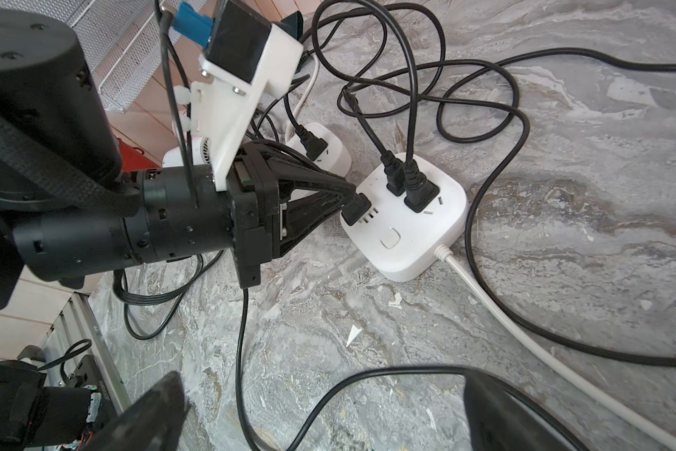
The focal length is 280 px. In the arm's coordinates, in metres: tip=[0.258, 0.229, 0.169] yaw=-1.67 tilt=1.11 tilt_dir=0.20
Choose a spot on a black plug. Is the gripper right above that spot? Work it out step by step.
Black plug: pixel (423, 191)
Where the gripper would land: (436, 406)
Gap right in the picture ≈ 0.027 m (as if seen from straight overhead; perspective puts the point's pixel left of the landing spot)
Gap up in the picture ≈ 0.141 m
Picture right, in the arm's axes = (cos(yaw), sin(yaw)) = (cos(-1.67), sin(-1.67)) = (-0.099, -0.995)
Picture up, in the arm's axes = (-sin(yaw), cos(yaw)) = (0.995, -0.099)
Move = gap right * picture right + gap up * picture up = 0.027 * (-0.099, -0.995) + 0.141 * (0.995, -0.099) = (0.138, -0.041) m
New position = tip + move = (0.258, 0.229) + (0.138, -0.041) = (0.396, 0.188) m
Distance to move = sqrt(0.138^2 + (-0.041)^2) = 0.144 m
Lined up (within 0.02 m)? 0.144 >= 0.02, so no
